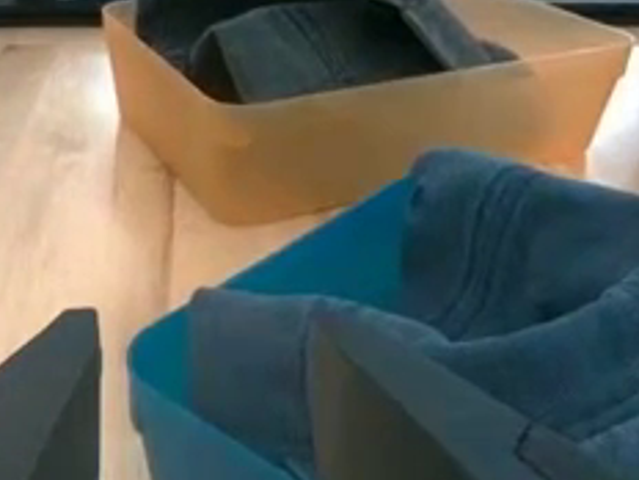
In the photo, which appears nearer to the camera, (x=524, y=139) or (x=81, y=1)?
(x=524, y=139)

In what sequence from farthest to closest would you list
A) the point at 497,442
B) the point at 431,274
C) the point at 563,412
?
the point at 431,274 > the point at 563,412 > the point at 497,442

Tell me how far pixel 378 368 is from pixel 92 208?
0.38 m

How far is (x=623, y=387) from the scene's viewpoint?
0.23 meters

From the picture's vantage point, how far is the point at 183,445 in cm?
23.9

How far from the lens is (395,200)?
1.129 ft

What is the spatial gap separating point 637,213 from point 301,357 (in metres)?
0.11

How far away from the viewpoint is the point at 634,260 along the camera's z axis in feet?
0.90

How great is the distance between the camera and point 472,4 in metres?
0.61

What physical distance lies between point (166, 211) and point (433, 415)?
38.7 centimetres

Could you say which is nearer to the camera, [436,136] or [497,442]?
[497,442]

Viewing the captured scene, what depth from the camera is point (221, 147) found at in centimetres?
41.6

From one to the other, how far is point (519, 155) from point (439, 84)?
8.3cm

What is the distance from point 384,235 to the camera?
34.2 cm

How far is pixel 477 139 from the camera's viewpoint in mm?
489

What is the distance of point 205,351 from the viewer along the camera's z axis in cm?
25.4

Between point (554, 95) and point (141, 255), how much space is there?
9.27 inches

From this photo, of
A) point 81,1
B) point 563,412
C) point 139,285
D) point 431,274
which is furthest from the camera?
point 81,1

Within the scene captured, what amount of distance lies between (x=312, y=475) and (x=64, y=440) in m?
0.18

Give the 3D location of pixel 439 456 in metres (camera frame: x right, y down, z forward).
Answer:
(0.009, 0.017, 0.076)

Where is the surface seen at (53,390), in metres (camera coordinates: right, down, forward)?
(-0.023, 0.013, 0.077)

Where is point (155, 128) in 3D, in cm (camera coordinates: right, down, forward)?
(-9.2, -6.3, 49.2)
